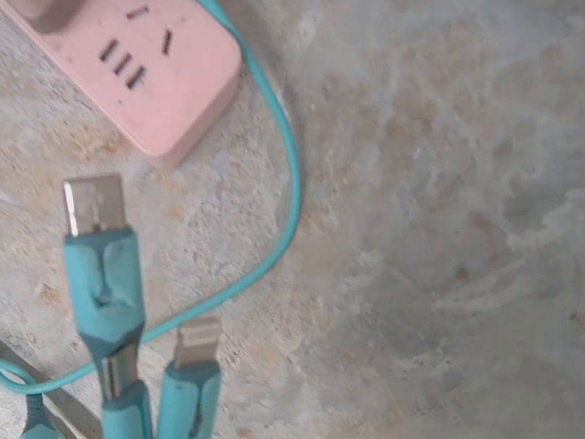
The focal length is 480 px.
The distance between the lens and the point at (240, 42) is 190 millimeters.
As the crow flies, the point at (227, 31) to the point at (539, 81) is 111 millimeters.
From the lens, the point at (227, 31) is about 173 millimeters away.
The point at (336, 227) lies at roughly 196 millimeters from the camera.
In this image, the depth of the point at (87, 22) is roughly 166 millimeters.
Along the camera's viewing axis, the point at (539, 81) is 211 millimeters out.
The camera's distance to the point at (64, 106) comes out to 189 millimeters.
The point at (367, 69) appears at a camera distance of 205 millimeters.
